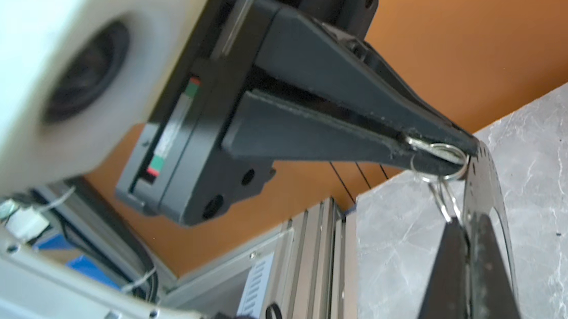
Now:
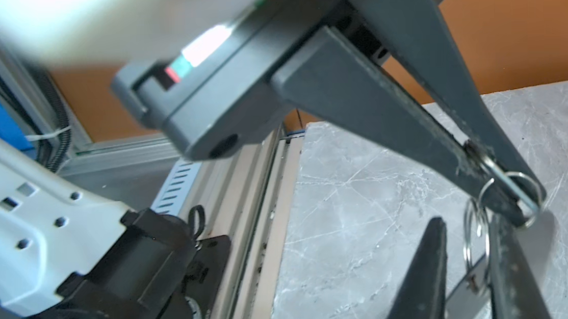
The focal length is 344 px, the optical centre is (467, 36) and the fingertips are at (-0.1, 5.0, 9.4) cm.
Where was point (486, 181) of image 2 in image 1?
[413, 154]
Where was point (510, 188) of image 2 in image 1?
[433, 154]
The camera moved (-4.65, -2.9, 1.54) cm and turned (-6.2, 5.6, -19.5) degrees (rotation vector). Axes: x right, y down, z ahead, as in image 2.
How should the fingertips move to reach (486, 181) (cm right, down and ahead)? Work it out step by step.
Match in image 1: (413, 154)
Lens distortion: small
Corrected for the turn = (413, 154) rotated by (6.2, -5.6, 19.5) degrees = (350, 87)
Disparity in x = 350 - 486 = -136 px
Pixels from centre = 350 - 467 = -117 px
Depth = (focal length * move right - pixels from centre * move ahead) / disparity = (344 * (-4.65) - (-117) * 1.54) / (-136) = (-1599.6 - (-180.18)) / (-136) = -1419.42 / (-136) = 10.4 cm
Right of the camera ≈ 0.6 cm
Down from the camera ≈ 4.1 cm
From the fingertips = (right, down, depth) - fingertips = (0.6, 4.1, 10.4) - (-0.1, 5.0, 9.4) = (0.7, -0.9, 1.0) cm
Is that point where the fingertips would close? maybe
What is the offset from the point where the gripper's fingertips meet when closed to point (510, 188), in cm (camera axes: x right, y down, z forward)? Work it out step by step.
Match in image 1: (433, 154)
Lens distortion: small
Corrected for the turn = (433, 154) rotated by (6.2, -5.6, 19.5) degrees = (370, 93)
Disparity in x = 370 - 510 = -140 px
Pixels from centre = 370 - 467 = -97 px
Depth = (focal length * move right - pixels from centre * move ahead) / disparity = (344 * (-4.65) - (-97) * 1.54) / (-140) = (-1599.6 - (-149.38)) / (-140) = -1450.22 / (-140) = 10.4 cm
Right of the camera ≈ 1.3 cm
Down from the camera ≈ 4.3 cm
From the fingertips = (right, down, depth) - fingertips = (1.3, 4.3, 10.4) - (-0.1, 5.0, 9.4) = (1.4, -0.7, 1.0) cm
Is that point where the fingertips would close? maybe
